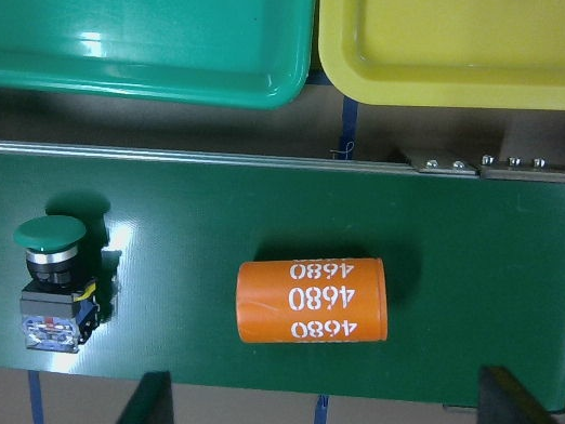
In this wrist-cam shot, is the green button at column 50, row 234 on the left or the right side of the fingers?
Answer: The green button at column 50, row 234? left.
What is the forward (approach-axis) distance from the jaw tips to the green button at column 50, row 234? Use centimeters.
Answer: It's 13.1 cm.
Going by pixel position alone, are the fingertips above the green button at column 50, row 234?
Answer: No.
